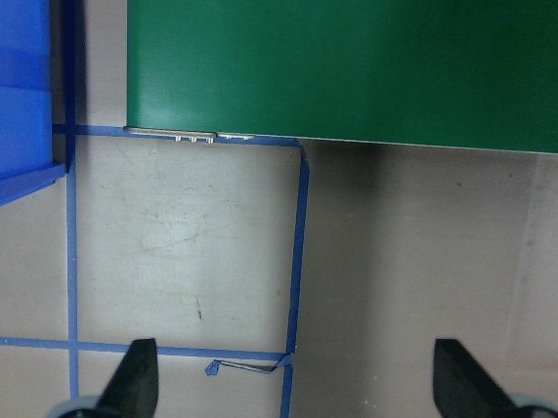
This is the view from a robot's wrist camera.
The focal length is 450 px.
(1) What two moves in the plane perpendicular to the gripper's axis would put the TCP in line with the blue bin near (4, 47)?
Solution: Left: 22.0 centimeters / up: 14.4 centimeters
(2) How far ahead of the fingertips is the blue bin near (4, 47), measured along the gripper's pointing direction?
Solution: 21.4 centimeters
